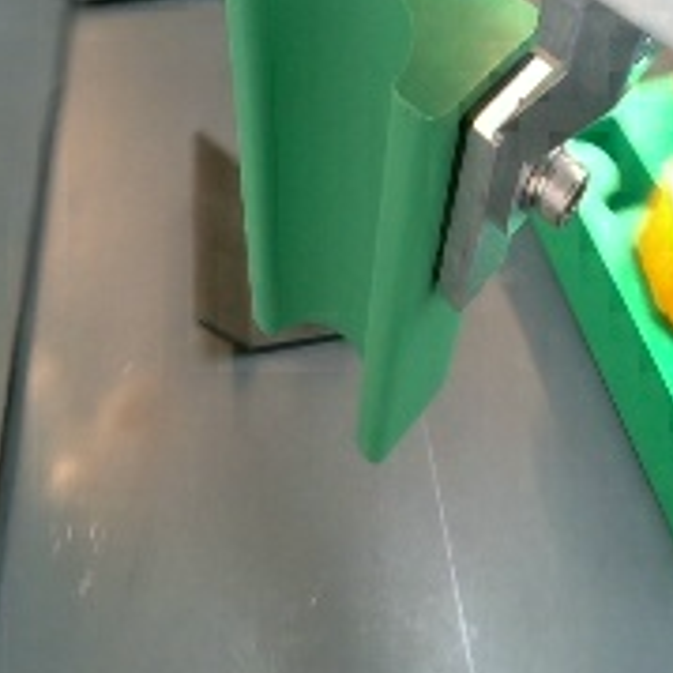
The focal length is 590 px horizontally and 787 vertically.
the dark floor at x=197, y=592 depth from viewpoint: 319 millimeters
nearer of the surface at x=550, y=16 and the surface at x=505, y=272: the surface at x=550, y=16
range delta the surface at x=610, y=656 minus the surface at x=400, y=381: 147 millimeters
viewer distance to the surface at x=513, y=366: 373 millimeters
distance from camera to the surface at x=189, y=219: 418 millimeters
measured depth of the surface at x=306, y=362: 374 millimeters
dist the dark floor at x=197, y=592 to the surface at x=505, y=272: 247 millimeters
